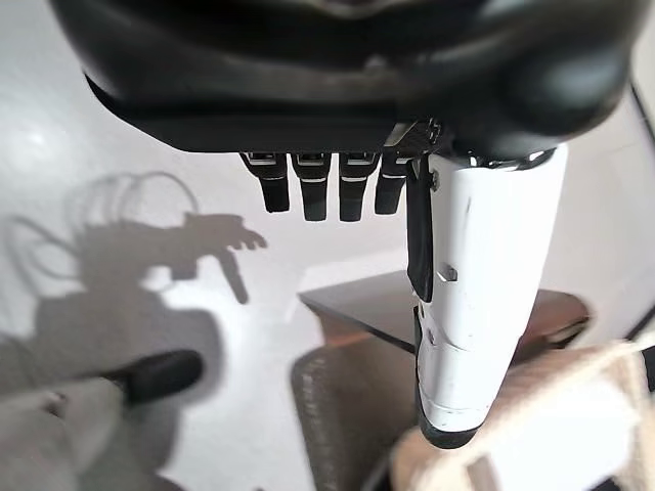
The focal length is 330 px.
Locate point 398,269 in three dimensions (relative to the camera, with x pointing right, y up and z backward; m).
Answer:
(0.130, -0.059, -0.695)

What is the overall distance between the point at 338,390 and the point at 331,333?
104 mm

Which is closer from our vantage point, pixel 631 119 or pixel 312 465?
pixel 312 465

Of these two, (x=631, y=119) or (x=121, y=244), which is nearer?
(x=121, y=244)

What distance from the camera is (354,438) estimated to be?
0.611m

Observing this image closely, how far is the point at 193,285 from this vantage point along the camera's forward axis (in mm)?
522

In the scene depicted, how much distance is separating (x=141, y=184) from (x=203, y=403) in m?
0.349

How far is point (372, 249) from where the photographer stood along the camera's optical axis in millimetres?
676

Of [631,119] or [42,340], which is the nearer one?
[42,340]

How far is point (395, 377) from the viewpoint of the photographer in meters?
0.660

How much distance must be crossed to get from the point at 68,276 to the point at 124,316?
9.0 cm

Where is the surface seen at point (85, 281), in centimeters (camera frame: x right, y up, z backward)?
(-34.9, -5.6, -46.1)

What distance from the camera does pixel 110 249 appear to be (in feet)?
1.572

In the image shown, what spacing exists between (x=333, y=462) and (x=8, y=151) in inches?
27.13

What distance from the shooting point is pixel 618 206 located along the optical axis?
1.142 metres

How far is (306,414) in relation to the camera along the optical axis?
1.900 ft

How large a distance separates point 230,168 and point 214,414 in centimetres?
39.9

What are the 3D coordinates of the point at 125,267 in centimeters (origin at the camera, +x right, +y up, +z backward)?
(-30.9, -3.8, -48.5)

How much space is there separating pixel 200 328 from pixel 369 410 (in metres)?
0.354

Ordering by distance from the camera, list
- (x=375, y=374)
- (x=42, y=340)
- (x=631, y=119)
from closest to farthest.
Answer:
(x=42, y=340), (x=375, y=374), (x=631, y=119)

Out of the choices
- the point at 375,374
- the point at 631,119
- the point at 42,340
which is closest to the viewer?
the point at 42,340

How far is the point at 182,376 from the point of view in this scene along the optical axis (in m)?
0.497

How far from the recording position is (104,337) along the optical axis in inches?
18.27
